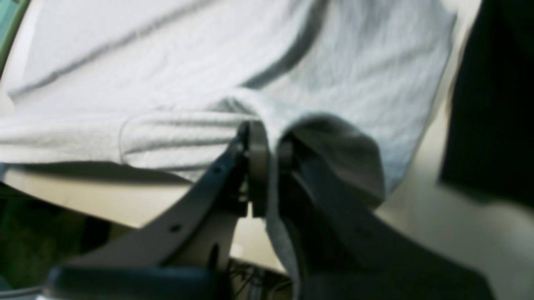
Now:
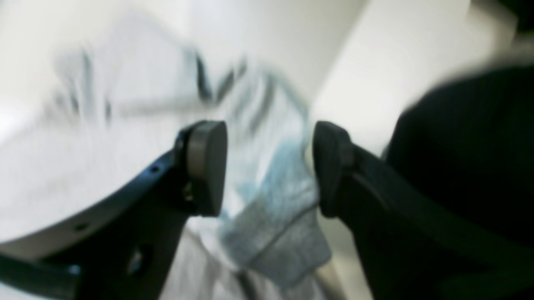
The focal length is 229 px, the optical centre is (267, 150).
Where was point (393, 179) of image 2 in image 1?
on the gripper
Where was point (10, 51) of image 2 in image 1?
out of view
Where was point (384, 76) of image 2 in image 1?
out of view
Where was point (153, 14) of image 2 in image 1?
out of view
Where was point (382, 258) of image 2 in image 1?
on the gripper
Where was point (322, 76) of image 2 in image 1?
out of view
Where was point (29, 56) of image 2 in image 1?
out of view
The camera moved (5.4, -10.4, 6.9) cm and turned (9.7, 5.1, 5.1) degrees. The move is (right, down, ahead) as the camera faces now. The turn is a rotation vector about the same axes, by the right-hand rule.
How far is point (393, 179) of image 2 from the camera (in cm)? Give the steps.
In image 1: it moves with the camera, so can't triangulate
Estimated depth ≈ 7.0 cm
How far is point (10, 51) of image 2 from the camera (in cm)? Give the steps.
In image 1: out of view, so can't triangulate
Estimated depth ≈ 31.1 cm
